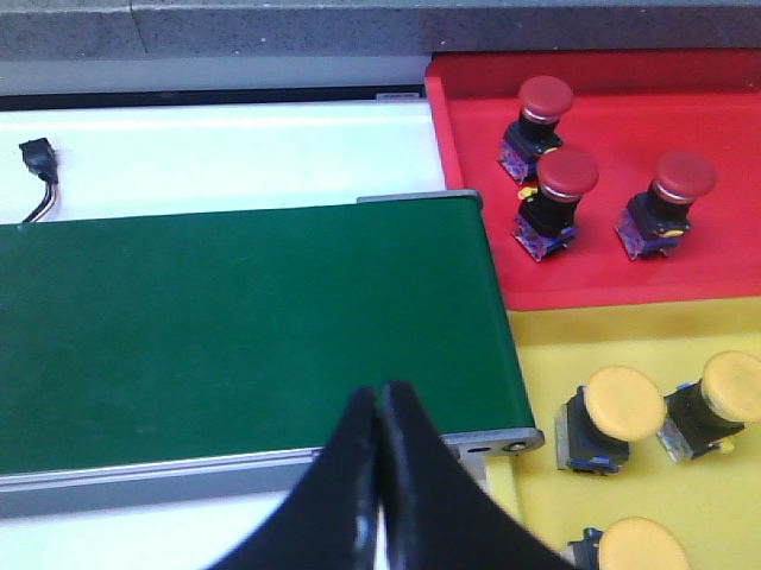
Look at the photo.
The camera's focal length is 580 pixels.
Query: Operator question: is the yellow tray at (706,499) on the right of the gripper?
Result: yes
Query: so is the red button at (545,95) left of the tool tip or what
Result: no
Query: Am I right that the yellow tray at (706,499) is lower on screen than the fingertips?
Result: yes
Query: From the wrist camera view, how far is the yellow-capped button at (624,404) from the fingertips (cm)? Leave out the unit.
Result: 20.6
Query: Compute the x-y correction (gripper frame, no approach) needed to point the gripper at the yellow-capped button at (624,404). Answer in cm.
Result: 11.5 right; 8.8 down
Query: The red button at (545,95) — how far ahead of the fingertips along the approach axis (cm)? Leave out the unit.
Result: 32.8
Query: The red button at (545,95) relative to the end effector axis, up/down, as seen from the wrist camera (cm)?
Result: 4.2 up
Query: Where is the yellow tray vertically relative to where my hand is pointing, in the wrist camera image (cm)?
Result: 16.5 down
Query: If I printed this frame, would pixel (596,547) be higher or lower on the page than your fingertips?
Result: lower
